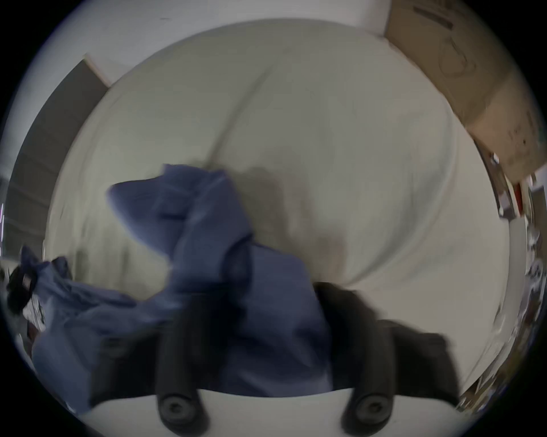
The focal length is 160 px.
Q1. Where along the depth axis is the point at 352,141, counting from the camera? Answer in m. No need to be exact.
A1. 0.11 meters

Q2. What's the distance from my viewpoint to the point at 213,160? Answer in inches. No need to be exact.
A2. 5 inches

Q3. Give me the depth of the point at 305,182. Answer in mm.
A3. 110 millimeters

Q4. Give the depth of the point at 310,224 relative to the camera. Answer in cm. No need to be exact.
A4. 11 centimeters

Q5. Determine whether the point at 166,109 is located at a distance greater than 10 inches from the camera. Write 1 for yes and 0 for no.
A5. 0

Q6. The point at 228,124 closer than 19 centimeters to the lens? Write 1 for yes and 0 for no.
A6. 1

